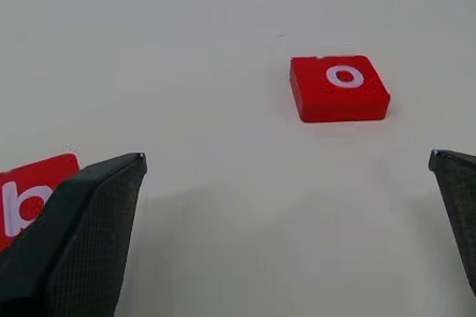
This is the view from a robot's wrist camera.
The width of the red block at column 333, row 88 is 3 centimeters.
